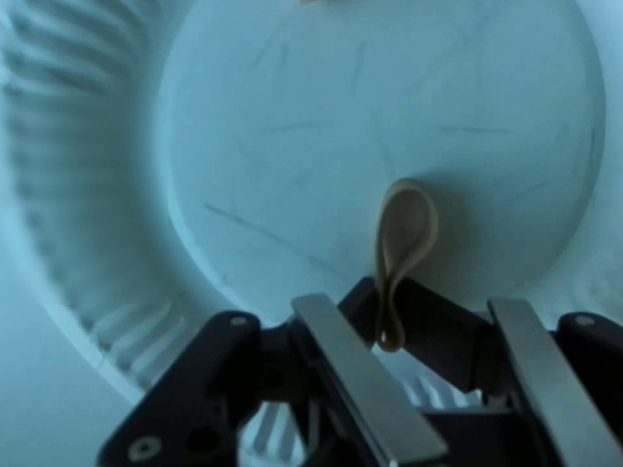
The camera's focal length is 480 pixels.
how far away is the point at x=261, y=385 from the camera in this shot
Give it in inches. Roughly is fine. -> Close to 4 inches.
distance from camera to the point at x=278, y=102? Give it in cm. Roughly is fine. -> About 15 centimeters.
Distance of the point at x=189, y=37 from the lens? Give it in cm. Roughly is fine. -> That's 14 centimeters.
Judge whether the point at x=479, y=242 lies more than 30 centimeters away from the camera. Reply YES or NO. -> NO
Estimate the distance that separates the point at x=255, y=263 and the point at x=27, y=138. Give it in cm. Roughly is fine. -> It comes to 8 centimeters.
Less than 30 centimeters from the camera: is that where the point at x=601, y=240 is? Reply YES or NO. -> YES
